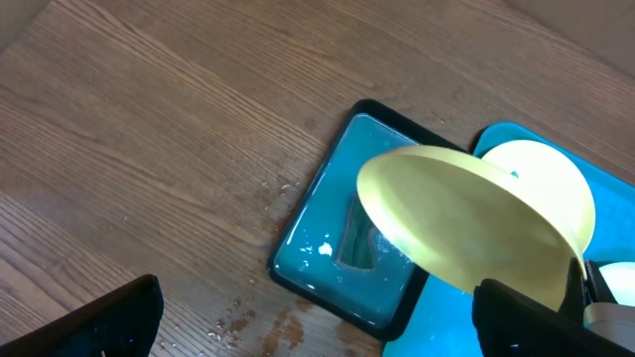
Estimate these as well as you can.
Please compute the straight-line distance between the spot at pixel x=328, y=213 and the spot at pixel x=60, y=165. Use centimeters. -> 36.4 centimeters
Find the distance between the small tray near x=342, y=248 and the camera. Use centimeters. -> 43.2 centimeters
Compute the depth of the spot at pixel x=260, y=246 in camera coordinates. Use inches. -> 16.8 inches
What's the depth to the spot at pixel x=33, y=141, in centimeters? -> 42.6 centimeters
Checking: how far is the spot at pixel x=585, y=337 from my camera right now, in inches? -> 2.4 inches
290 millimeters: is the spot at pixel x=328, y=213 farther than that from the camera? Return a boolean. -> true
